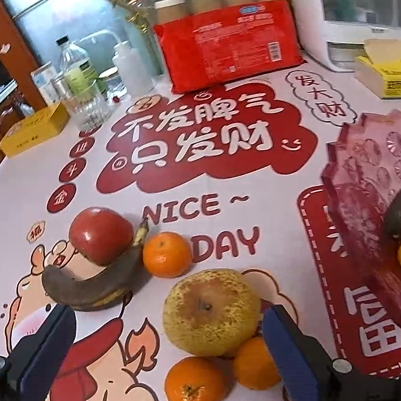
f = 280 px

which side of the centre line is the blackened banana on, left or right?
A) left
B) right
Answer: A
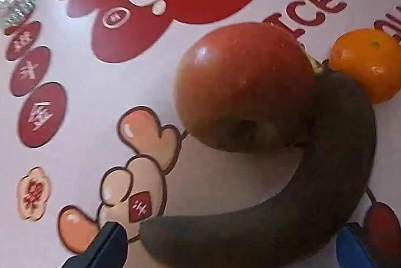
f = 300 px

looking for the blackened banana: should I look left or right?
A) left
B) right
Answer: B
